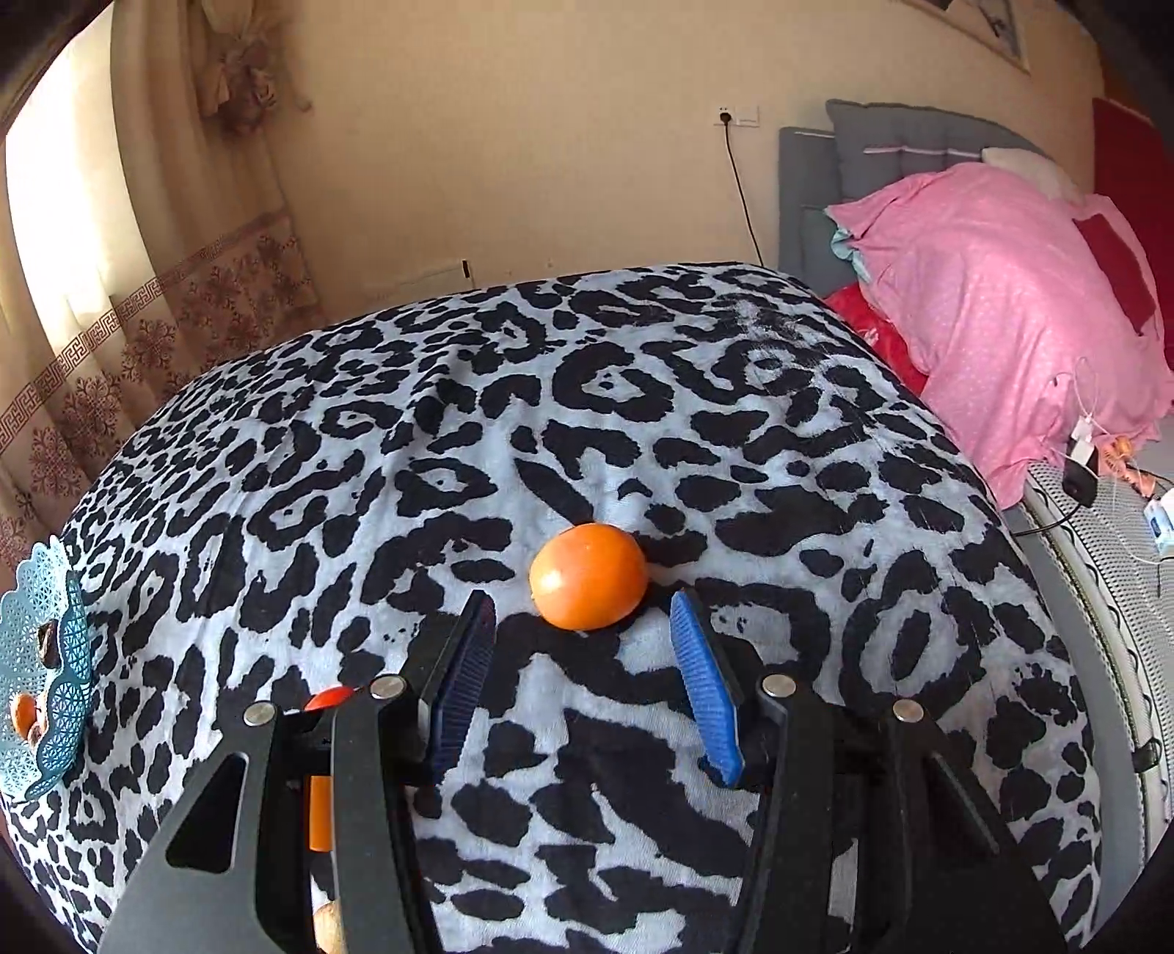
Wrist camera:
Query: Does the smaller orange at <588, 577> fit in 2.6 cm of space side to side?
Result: No.
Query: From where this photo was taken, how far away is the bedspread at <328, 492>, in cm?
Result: 22.2
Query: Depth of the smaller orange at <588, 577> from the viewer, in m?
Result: 0.147
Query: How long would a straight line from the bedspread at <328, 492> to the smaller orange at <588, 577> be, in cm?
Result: 16.3
